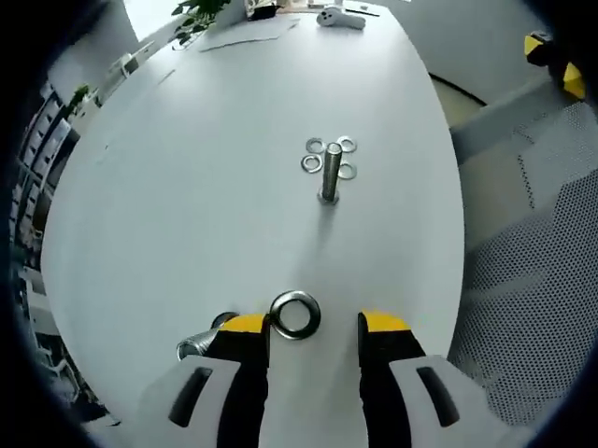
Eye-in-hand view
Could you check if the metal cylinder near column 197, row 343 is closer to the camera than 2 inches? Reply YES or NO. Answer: NO
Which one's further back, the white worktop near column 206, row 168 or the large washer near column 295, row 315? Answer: the white worktop
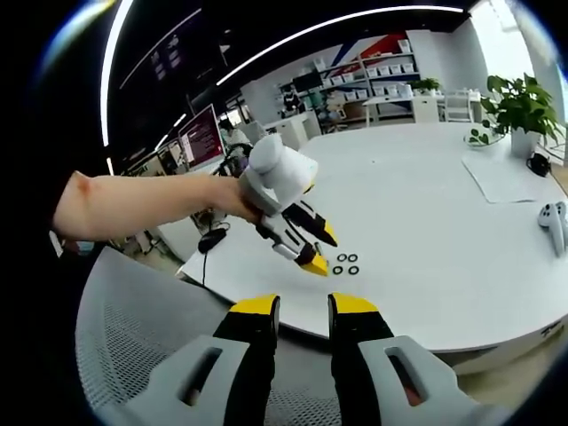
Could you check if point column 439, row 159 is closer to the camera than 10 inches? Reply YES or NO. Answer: NO
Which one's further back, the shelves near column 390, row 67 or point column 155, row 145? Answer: point column 155, row 145
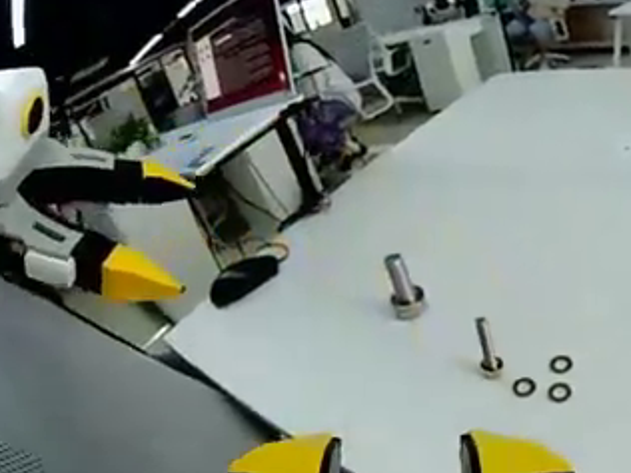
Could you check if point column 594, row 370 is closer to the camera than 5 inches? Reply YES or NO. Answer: NO
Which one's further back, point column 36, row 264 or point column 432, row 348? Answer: point column 432, row 348
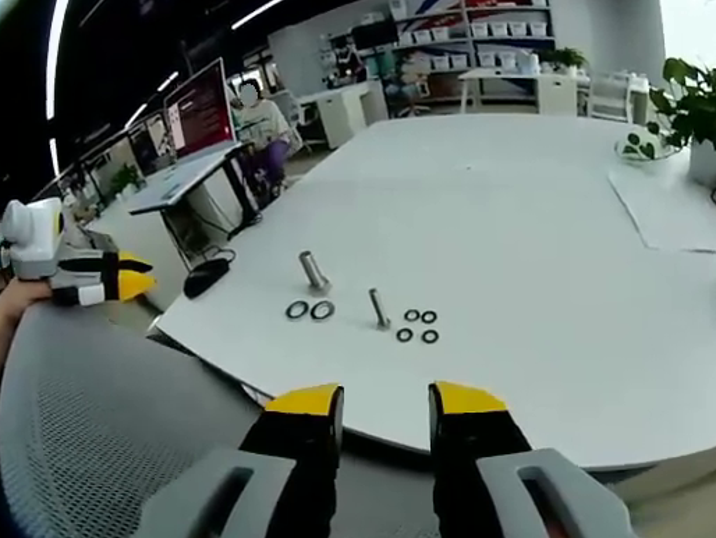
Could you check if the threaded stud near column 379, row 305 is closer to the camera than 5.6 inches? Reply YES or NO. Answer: NO
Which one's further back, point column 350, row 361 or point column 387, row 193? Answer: point column 387, row 193
